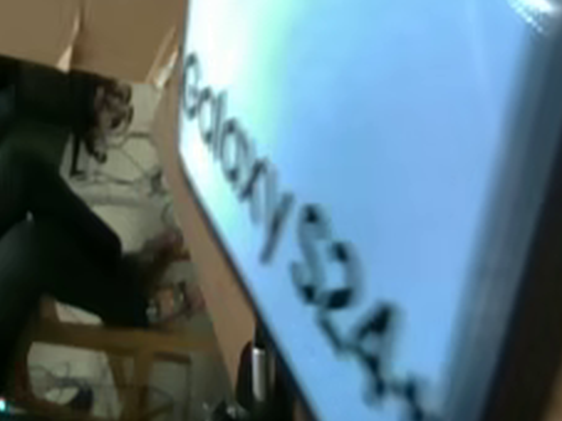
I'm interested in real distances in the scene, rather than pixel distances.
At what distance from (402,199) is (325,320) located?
16mm

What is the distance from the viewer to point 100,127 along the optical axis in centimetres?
363.2

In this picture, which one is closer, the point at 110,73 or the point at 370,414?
the point at 370,414

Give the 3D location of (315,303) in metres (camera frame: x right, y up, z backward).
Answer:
(0.003, -0.008, -0.068)

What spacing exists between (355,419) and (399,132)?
0.022 meters

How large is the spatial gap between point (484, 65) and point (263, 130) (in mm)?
38

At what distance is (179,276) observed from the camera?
2516mm

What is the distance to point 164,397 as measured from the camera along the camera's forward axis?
110.11 inches

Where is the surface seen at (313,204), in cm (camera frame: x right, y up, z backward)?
(0.3, 0.1, -6.8)

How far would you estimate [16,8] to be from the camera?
0.824m

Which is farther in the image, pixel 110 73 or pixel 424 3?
pixel 110 73

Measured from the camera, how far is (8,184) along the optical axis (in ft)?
7.410

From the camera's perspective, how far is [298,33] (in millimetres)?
71

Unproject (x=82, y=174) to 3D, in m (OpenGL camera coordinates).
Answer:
(-0.864, 0.161, -3.525)

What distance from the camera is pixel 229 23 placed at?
0.298ft

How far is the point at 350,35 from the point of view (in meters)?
0.061

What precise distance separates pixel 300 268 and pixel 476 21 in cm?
3.2

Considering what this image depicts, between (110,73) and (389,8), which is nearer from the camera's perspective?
(389,8)

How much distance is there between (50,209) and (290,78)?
229.7 centimetres

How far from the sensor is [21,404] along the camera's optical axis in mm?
2107

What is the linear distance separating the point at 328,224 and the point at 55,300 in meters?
2.213
